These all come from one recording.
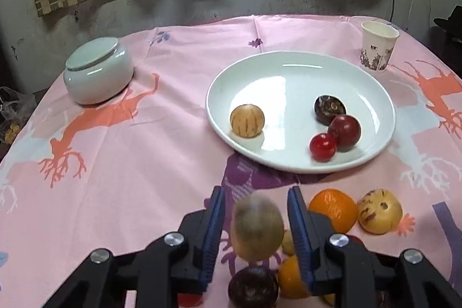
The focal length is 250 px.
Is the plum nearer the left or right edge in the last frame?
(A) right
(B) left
(A) right
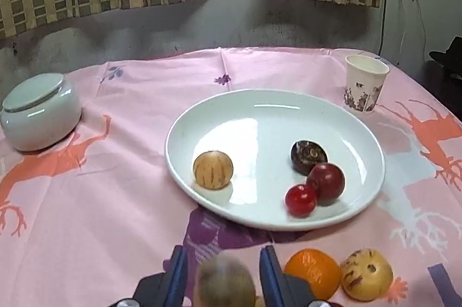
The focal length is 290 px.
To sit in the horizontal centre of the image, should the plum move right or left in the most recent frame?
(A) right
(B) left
(B) left
